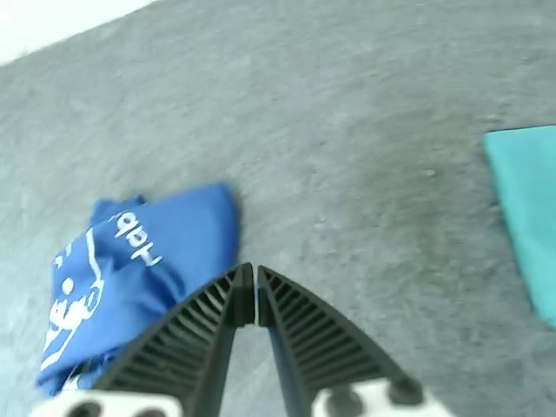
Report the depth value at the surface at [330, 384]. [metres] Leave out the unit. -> 0.082
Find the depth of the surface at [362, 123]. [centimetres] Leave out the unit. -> 34.6
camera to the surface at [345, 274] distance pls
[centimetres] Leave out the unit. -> 31.6
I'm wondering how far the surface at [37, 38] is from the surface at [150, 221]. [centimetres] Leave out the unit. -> 28.4
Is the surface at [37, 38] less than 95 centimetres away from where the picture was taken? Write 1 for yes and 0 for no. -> 1
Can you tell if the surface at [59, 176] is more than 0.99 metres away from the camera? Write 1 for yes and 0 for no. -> 0
